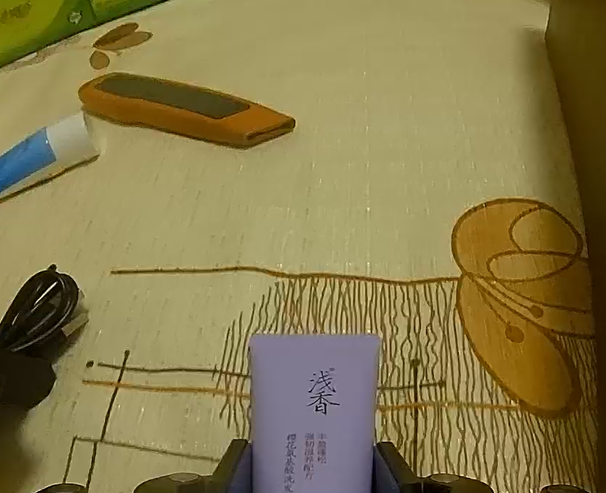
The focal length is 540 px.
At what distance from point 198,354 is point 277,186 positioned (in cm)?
9.5

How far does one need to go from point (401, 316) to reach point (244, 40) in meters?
0.266

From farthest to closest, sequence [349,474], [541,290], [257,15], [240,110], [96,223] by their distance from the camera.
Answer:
[257,15] → [240,110] → [96,223] → [541,290] → [349,474]

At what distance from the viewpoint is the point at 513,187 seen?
24.1 centimetres

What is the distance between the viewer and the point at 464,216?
0.747ft

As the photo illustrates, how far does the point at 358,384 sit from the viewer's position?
134mm

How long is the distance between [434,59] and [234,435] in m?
0.274

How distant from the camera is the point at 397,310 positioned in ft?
0.643

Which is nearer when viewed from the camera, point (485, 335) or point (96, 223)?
point (485, 335)

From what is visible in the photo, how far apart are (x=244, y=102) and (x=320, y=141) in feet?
0.156

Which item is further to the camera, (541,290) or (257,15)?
(257,15)

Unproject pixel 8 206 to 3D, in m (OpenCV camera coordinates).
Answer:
(-0.163, -0.027, 0.268)

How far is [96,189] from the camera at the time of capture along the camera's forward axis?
26.6cm

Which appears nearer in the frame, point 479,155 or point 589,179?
point 589,179

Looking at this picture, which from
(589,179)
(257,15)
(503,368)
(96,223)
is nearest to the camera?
(503,368)

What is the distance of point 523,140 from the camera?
26.8cm

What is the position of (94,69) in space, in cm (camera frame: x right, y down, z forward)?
(-15.6, -13.9, 37.5)

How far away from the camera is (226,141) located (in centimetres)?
27.7

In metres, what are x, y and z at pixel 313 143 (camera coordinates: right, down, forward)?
(0.005, -0.053, 0.274)

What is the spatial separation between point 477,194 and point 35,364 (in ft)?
0.649

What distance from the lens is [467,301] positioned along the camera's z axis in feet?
0.643

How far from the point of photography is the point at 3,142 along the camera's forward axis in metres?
0.319

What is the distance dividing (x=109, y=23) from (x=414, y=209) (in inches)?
14.30
